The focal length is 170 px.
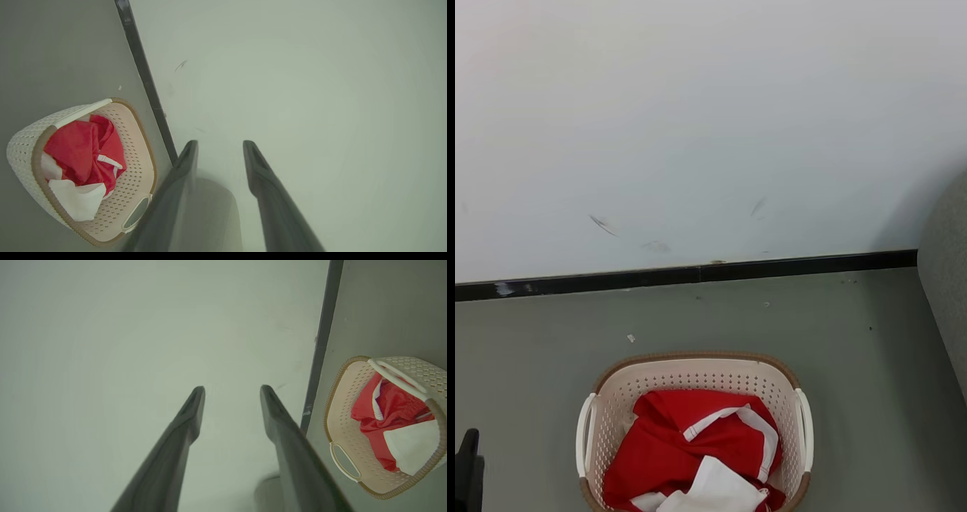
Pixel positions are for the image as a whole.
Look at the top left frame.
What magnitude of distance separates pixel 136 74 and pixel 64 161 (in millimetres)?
389

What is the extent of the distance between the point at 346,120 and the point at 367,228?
0.61 meters

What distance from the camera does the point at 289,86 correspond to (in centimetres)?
53.2

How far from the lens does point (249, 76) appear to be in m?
0.55

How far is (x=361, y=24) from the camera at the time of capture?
0.41 metres

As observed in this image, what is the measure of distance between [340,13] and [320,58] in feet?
0.37

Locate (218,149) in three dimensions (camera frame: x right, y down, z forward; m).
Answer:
(-0.020, 0.118, 0.734)

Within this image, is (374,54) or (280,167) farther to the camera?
(280,167)

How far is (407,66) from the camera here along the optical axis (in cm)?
42.6

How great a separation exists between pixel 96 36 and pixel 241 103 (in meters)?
0.47

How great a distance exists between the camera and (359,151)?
58.3 cm

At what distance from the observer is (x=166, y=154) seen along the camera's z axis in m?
0.81

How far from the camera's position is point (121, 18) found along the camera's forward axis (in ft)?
1.75

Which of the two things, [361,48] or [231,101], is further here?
[231,101]

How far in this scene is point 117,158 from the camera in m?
0.43

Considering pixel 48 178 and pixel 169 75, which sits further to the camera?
pixel 169 75

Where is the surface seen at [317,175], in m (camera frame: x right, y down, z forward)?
(0.373, 0.215, 0.677)
